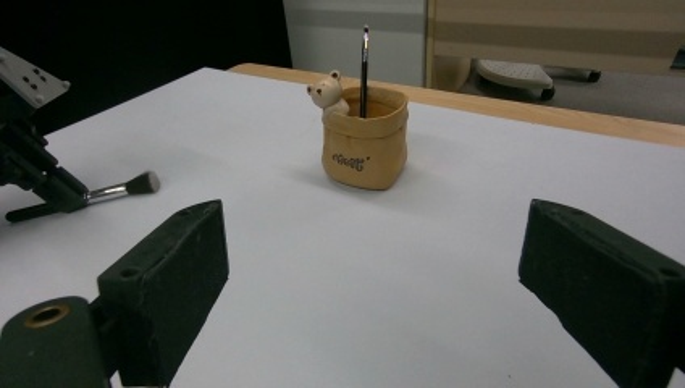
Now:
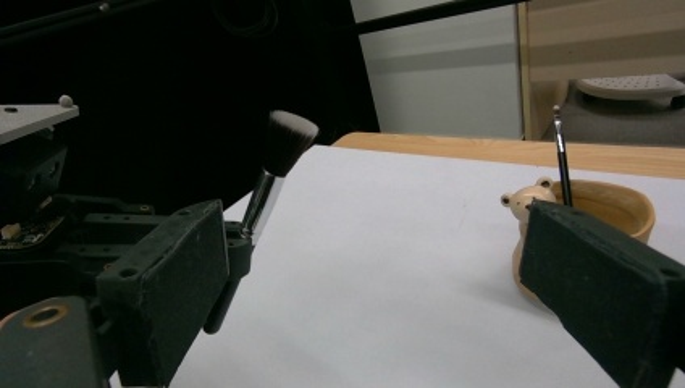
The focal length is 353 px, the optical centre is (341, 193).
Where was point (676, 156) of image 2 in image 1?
[479, 101]
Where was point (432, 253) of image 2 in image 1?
[273, 150]
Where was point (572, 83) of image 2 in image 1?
[474, 66]
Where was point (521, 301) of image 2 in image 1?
[324, 181]
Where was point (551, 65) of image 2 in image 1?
[451, 41]
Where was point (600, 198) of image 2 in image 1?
[385, 101]
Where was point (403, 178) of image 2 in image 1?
[273, 98]
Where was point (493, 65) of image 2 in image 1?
[404, 33]
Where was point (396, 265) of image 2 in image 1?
[241, 158]
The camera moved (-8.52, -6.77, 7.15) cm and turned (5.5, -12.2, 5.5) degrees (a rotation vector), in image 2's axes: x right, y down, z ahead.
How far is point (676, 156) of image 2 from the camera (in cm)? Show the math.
Match in image 1: (479, 101)
Lens distortion: small
Without the rotation = (479, 101) rotated by (-5.5, 12.2, -5.5) degrees = (561, 111)
Disparity in x = 561 − 676 = -115 px
Pixels from centre = 561 − 341 = 220 px
Depth = (focal length × move right − pixels from centre × move ahead) / disparity = (353 × (-8.52) − 220 × 7.15) / (-115) = (-3007.56 − 1573) / (-115) = -4580.56 / (-115) = 39.8 cm
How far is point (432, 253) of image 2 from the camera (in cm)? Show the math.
Match in image 1: (273, 150)
Lens distortion: small
Without the rotation = (273, 150) rotated by (-5.5, 12.2, -5.5) degrees = (347, 188)
Disparity in x = 347 − 432 = -85 px
Pixels from centre = 347 − 341 = 6 px
Depth = (focal length × move right − pixels from centre × move ahead) / disparity = (353 × (-8.52) − 6 × 7.15) / (-85) = (-3007.56 − 42.9) / (-85) = -3050.46 / (-85) = 35.9 cm
